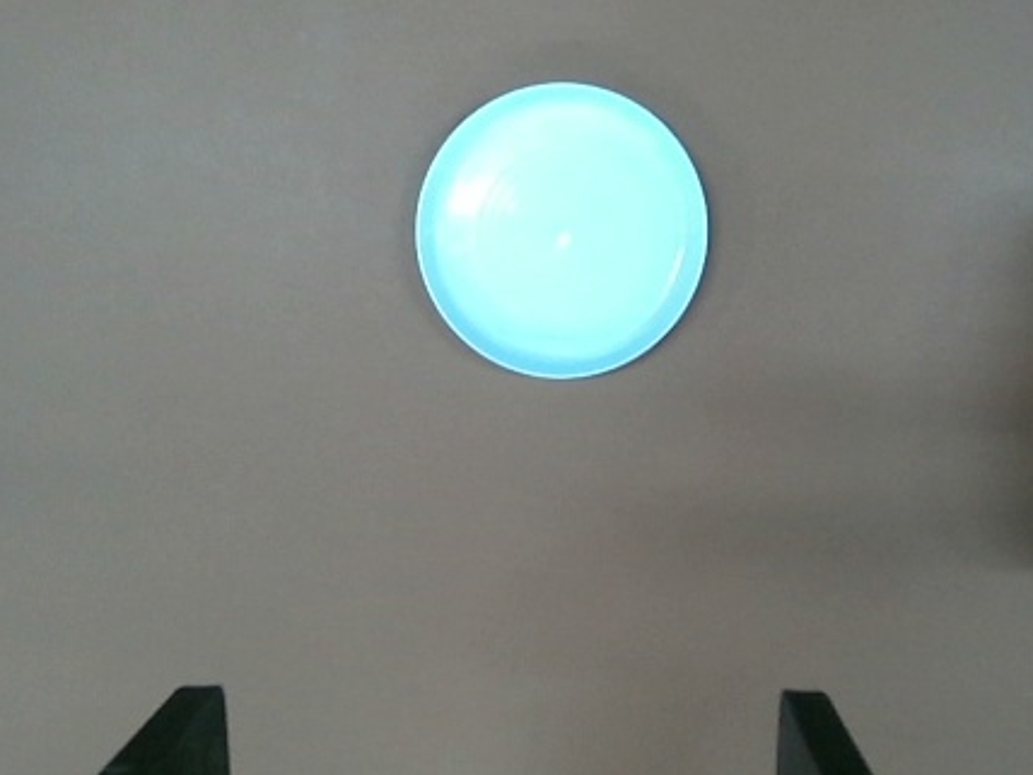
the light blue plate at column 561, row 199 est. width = 188 millimeters.
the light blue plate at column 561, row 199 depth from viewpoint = 609 millimeters.
